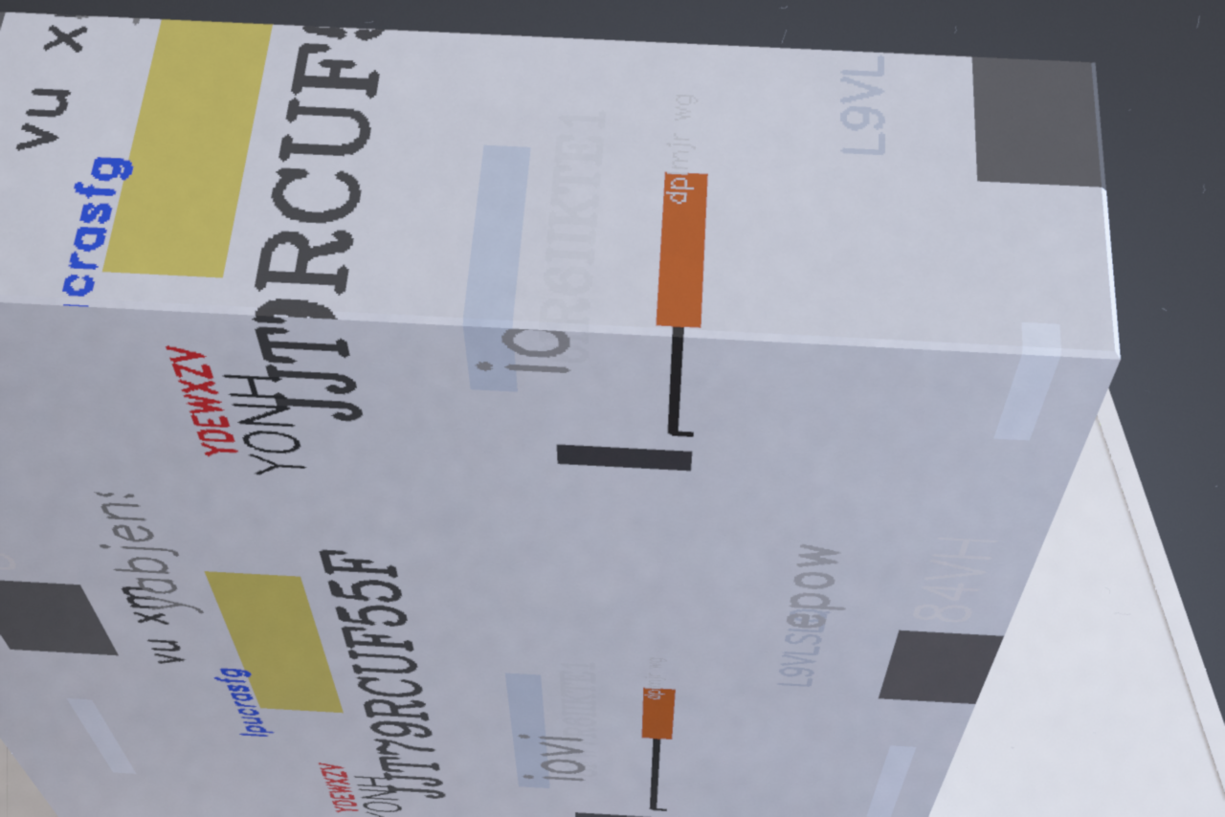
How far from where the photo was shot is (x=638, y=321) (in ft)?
0.877

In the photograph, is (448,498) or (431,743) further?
(431,743)

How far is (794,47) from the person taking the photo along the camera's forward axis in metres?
1.152

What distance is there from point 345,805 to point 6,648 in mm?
98

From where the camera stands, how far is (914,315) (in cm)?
26.8

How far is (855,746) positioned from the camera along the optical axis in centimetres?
39.3

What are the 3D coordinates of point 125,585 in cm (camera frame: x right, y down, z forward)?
(-8.6, 3.1, 34.8)

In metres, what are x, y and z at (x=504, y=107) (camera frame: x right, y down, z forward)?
(-0.016, -0.044, 0.286)

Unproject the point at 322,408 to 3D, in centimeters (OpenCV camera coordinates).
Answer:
(-4.3, 0.0, 28.9)

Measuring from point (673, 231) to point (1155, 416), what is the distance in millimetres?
798

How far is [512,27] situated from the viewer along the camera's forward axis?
1.160 m

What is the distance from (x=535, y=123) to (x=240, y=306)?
0.051m

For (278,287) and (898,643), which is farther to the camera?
(898,643)

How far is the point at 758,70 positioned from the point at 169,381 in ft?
0.321

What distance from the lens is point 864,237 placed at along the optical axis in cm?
27.4

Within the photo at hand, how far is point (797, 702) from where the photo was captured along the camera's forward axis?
375mm

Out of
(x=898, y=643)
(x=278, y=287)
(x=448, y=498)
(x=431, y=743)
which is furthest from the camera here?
(x=431, y=743)

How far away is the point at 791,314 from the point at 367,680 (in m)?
0.148

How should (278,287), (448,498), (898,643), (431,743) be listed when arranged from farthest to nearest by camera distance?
1. (431,743)
2. (898,643)
3. (448,498)
4. (278,287)

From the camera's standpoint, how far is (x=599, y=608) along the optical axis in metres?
0.344

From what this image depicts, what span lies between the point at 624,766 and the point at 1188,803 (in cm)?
20.2

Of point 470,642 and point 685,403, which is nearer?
point 685,403

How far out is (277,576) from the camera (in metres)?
0.341
